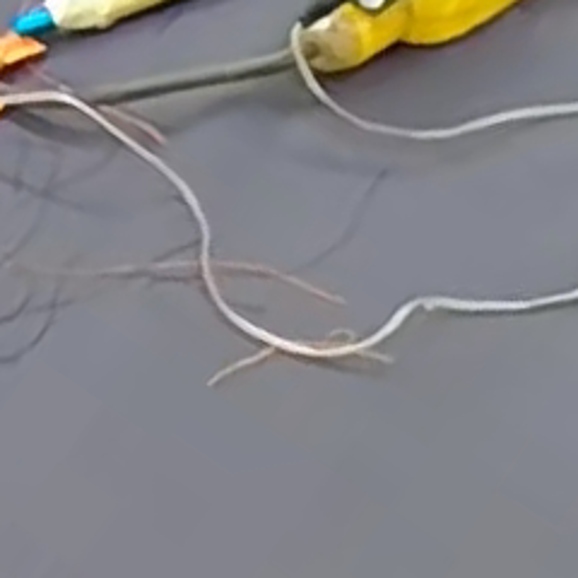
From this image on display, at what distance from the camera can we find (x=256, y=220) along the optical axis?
56.5cm

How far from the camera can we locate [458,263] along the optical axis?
1.795 ft

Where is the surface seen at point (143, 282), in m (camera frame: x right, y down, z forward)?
(-0.056, -0.002, 0.549)

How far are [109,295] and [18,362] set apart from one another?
1.78 inches

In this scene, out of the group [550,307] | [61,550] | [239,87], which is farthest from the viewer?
[239,87]

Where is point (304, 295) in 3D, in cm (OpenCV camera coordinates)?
(0.6, 0.2, 54.3)

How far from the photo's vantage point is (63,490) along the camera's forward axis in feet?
1.590

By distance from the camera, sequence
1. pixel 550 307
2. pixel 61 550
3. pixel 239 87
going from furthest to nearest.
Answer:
pixel 239 87 > pixel 550 307 > pixel 61 550

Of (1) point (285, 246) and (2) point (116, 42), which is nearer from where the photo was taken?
(1) point (285, 246)

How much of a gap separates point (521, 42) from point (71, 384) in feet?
0.848

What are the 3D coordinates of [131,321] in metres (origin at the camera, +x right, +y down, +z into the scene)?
(-0.060, 0.012, 0.539)

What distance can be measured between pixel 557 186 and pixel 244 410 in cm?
15.9

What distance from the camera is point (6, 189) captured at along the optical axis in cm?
59.0

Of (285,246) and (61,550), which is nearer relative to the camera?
(61,550)

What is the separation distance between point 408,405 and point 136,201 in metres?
0.148

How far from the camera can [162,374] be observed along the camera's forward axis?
1.708 ft

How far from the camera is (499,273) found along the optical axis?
0.544 metres

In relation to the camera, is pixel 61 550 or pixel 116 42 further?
pixel 116 42

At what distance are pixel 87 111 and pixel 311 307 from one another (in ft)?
0.443

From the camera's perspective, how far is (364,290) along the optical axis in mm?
541

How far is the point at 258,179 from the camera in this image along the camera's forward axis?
580 millimetres

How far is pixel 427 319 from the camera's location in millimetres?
531

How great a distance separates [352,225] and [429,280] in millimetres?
41
